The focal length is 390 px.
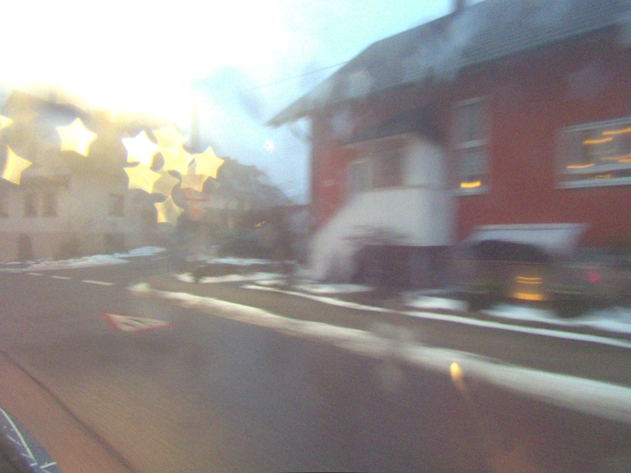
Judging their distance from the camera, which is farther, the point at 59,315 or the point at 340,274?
the point at 340,274

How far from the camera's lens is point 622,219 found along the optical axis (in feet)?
24.0

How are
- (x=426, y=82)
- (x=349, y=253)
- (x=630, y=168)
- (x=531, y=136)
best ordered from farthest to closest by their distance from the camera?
1. (x=349, y=253)
2. (x=531, y=136)
3. (x=630, y=168)
4. (x=426, y=82)

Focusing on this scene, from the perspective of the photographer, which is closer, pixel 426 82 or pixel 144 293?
pixel 426 82

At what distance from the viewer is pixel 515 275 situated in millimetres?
8656

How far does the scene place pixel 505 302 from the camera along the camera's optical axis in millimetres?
6305

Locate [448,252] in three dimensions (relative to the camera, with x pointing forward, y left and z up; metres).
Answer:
(9.65, -3.30, -0.39)

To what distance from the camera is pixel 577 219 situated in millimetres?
7804

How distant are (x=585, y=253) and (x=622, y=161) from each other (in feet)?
6.04

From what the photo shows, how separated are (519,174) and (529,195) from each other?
0.50m

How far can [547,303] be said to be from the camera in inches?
272

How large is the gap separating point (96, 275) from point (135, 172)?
13.3 meters

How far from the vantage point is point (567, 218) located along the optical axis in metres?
7.93

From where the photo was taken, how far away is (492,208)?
29.5 ft

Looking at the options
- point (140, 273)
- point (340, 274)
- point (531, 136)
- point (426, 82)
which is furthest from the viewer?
point (140, 273)

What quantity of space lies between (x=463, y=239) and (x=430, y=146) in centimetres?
233

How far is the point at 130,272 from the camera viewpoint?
15.6m

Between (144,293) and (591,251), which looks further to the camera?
(144,293)

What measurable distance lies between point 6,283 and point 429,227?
1454cm

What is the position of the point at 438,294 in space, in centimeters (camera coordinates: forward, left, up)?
(778, -246, -113)

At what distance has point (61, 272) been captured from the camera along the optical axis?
17.2 m

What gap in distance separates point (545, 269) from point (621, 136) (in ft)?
9.42

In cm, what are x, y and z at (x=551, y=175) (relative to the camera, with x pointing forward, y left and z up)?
(814, -498, 124)
